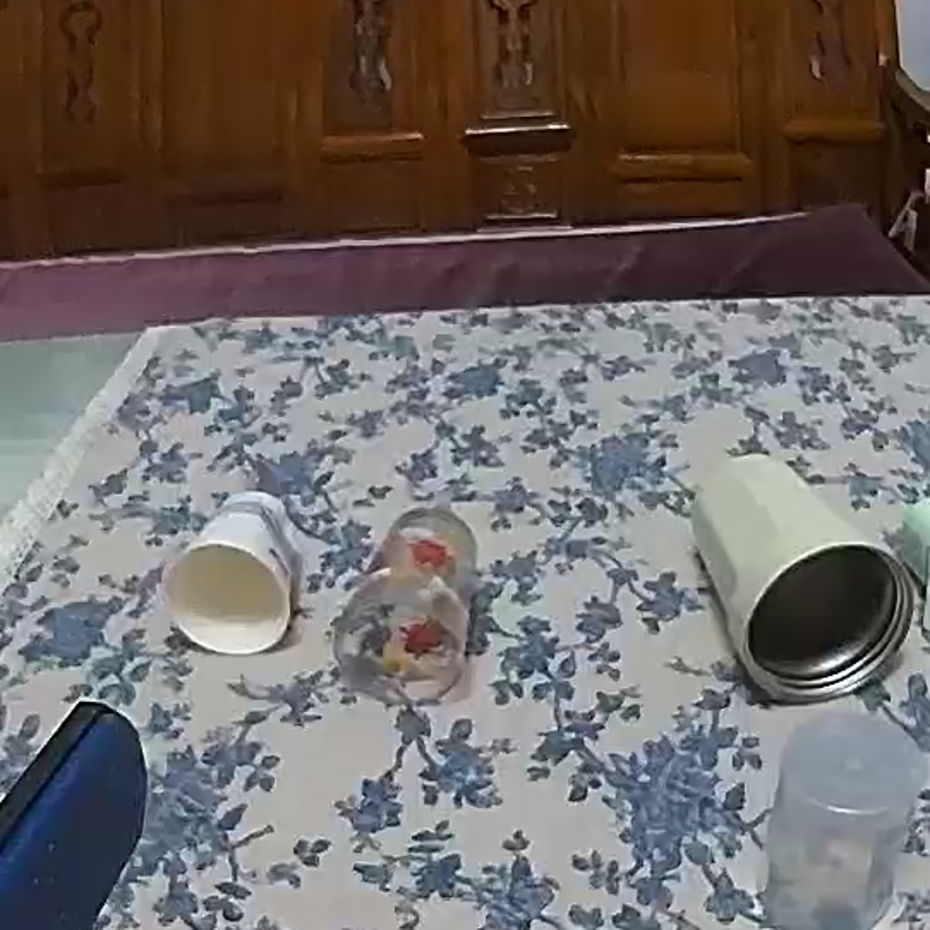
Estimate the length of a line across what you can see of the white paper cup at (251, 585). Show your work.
Actual size ≈ 6.6 cm
Edges: (198, 538), (289, 619)
Size in pixels = sqrt((289 - 198)^2 + (619 - 538)^2) = 122 px
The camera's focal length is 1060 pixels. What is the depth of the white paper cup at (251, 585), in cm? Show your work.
Depth = focal length * actual size / size in pixels = 1060 * 6.6 / 122 = 57.3 cm
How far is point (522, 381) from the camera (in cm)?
84.8
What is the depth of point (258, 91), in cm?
155.2
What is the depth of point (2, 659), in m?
0.54
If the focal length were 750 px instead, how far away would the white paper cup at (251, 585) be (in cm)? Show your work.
Depth = focal length * actual size / size in pixels = 750 * 6.6 / 122 = 40.6 cm
